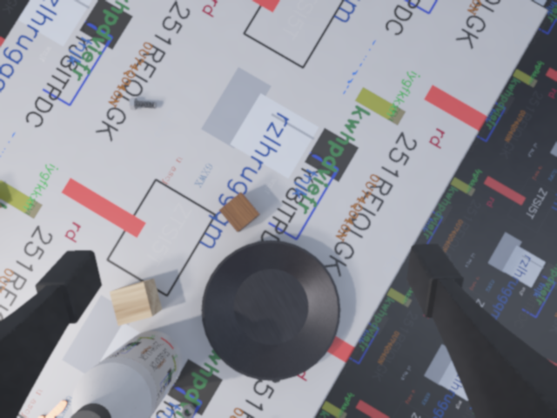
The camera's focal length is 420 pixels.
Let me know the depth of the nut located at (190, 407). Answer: 45.5 cm
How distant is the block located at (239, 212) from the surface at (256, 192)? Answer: 4.1 cm
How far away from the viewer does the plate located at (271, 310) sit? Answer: 46.2 cm
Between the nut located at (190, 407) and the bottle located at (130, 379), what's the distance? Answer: 13.4 cm
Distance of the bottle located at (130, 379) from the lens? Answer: 34.8 cm
